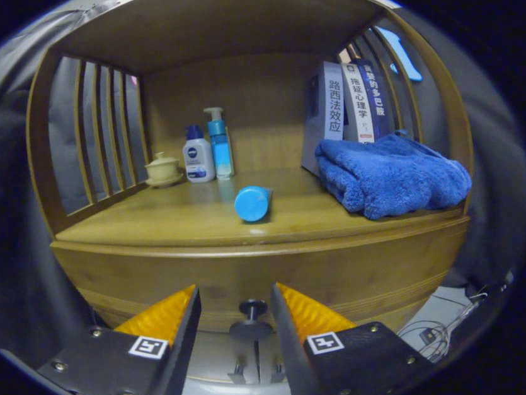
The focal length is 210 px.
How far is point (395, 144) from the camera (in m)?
0.220
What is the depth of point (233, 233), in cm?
17.8
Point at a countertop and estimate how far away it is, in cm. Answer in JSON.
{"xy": [179, 218], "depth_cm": 23.3}
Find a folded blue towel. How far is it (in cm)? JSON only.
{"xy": [390, 173], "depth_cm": 14.1}
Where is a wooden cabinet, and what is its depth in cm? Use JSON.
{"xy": [97, 271], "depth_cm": 19.4}
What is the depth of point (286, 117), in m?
0.447
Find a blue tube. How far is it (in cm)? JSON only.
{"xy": [253, 202], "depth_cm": 18.7}
